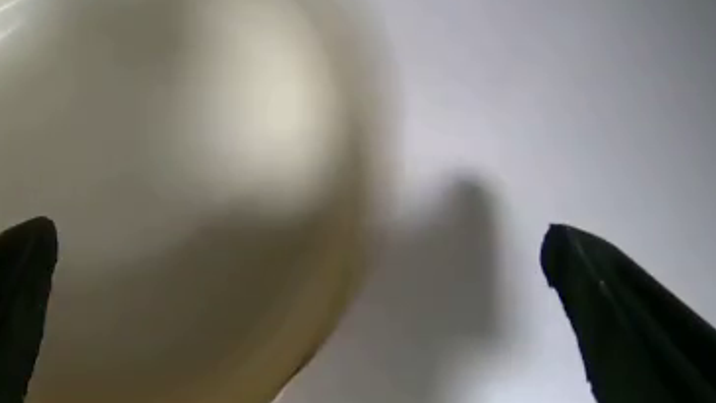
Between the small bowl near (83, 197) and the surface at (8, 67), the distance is 1.9 in.
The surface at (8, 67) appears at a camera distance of 7.4 in.
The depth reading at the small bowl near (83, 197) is 7.2 in.
